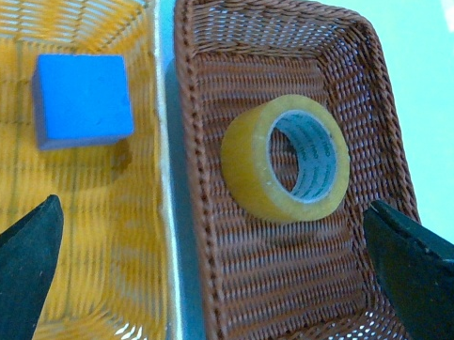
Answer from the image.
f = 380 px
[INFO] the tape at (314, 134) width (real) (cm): 11.9
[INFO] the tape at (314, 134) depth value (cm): 35.5
